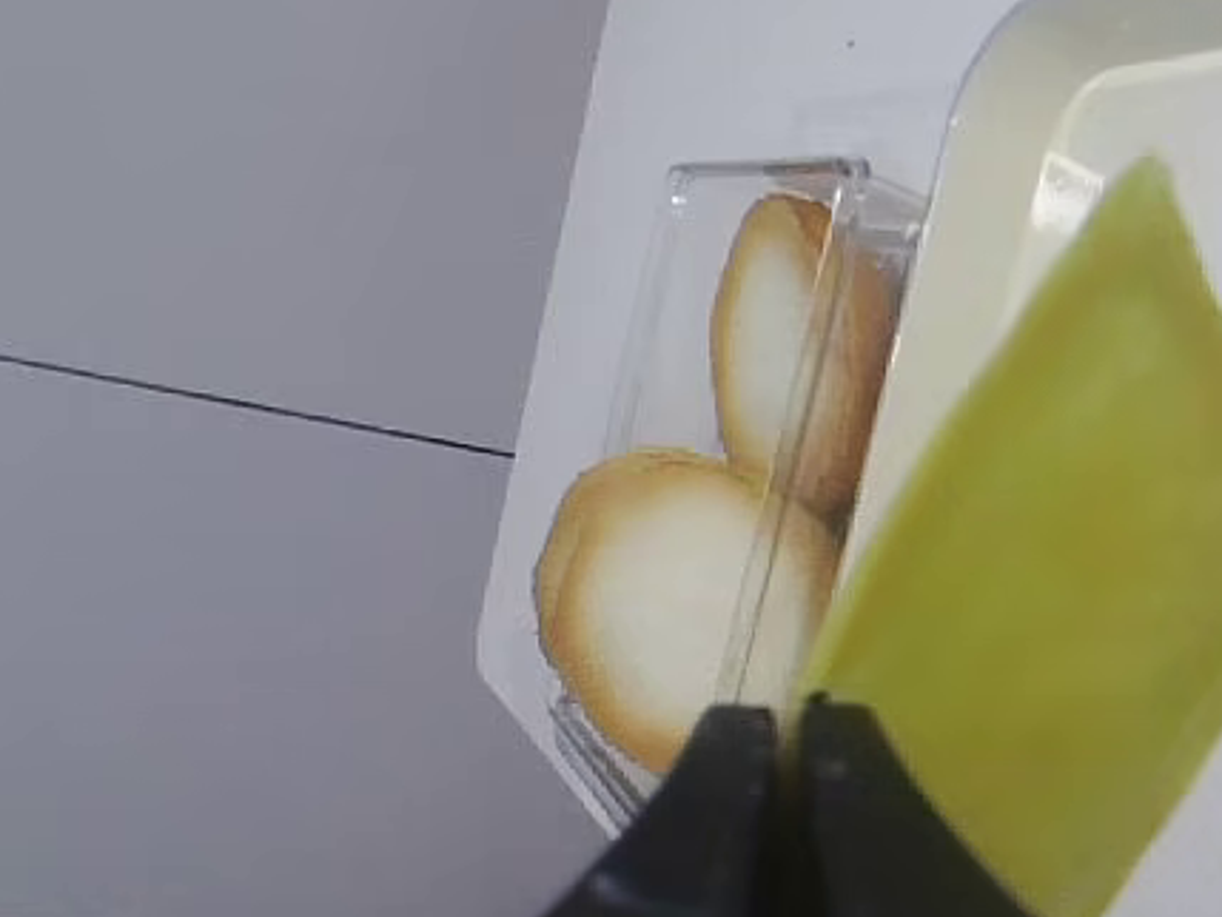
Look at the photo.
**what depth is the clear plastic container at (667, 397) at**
About 18.4 inches.

